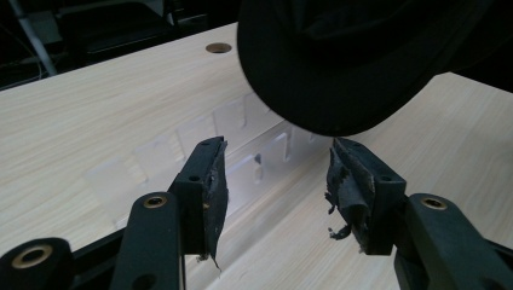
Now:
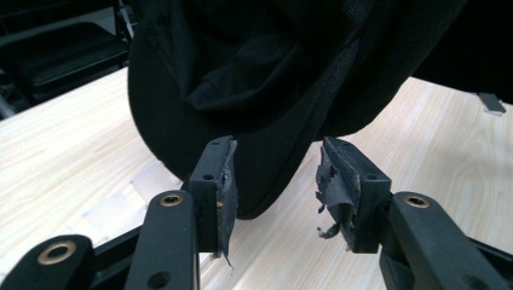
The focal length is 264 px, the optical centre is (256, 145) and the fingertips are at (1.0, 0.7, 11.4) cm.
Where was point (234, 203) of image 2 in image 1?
[346, 95]
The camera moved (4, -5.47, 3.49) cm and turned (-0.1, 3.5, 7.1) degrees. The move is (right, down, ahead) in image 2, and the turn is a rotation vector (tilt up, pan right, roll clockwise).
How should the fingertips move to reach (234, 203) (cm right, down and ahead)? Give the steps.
Match in image 1: (346, 95)
Lens distortion: small
Corrected for the turn = (346, 95) rotated by (0.1, -3.5, -7.1) degrees = (322, 86)
Parallax in y = 86 - 203 = -117 px
Pixels from centre = 86 - 145 = -59 px
Depth = (focal length * move down - pixels from centre * move ahead) / parallax = (264 * (-5.47) - (-59) * 3.49) / (-117) = (-1444.08 - (-205.91)) / (-117) = -1238.17 / (-117) = 10.6 cm
Right of the camera = (x - centre x) * depth / focal length = (234 - 256) * 10.6 / 264 = -0.9 cm
Down from the camera = (y - centre y) * depth / focal length = (203 - 145) * 10.6 / 264 = 2.3 cm
Offset = (right, down, depth) - fingertips = (-0.9, 2.3, 10.6) - (1.0, 0.7, 11.4) = (-1.9, 1.6, -0.8) cm
Between the fingers? maybe
